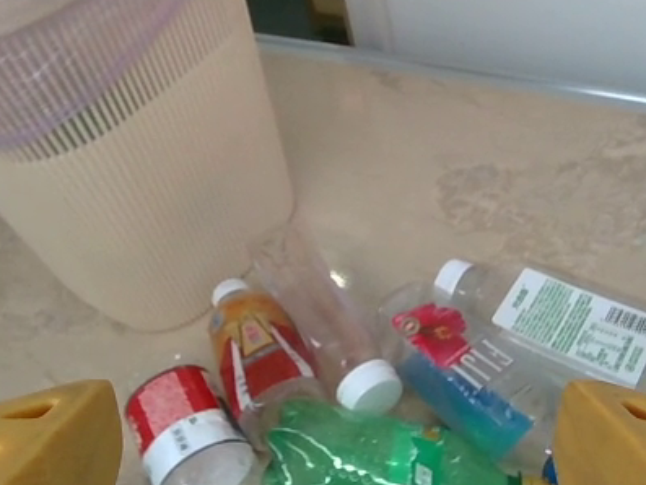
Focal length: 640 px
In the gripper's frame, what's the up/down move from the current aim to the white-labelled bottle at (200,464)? 24.3 centimeters down
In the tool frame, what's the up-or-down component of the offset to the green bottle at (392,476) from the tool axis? 22.6 centimeters down
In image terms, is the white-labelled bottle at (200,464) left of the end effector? yes
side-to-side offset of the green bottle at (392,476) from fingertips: 3.0 centimeters right
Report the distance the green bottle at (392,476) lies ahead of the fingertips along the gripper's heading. 16.8 centimeters
